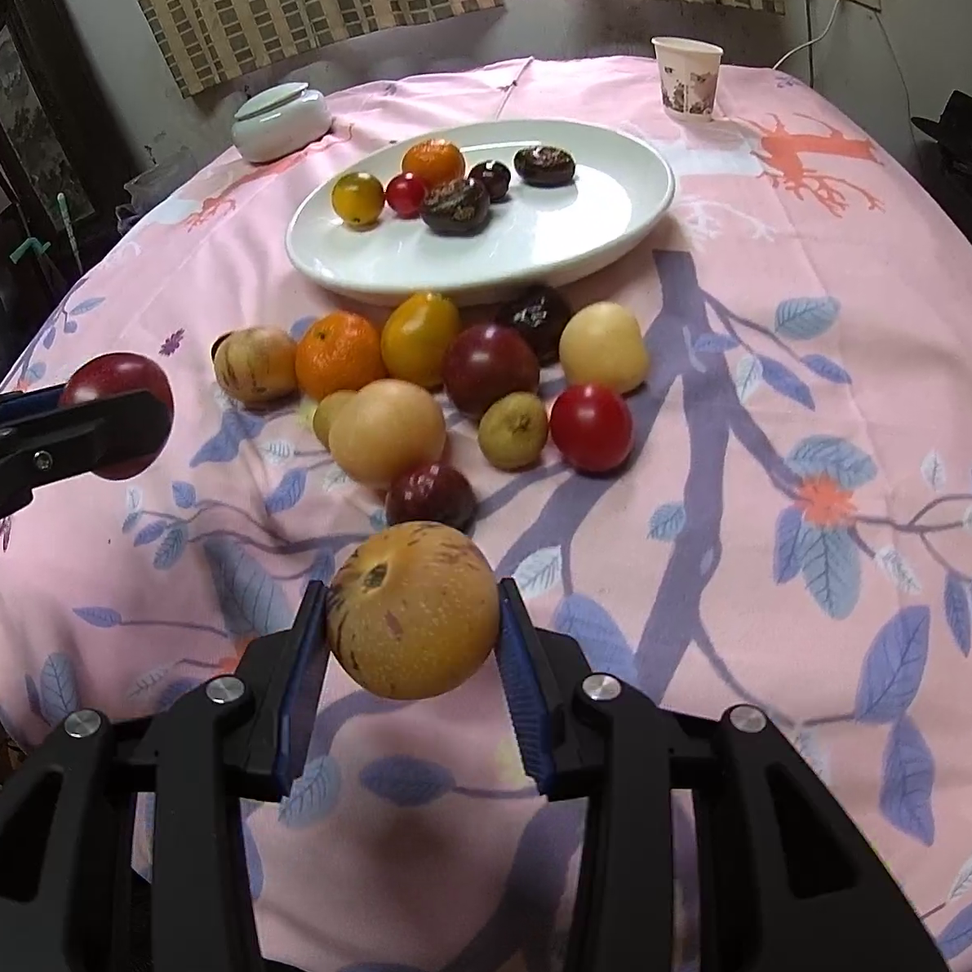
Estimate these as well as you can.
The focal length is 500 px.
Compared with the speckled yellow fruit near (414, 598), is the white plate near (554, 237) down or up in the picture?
up
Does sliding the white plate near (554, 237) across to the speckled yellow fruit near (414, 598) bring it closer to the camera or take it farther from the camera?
closer
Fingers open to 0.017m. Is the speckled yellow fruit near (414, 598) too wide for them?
Yes.
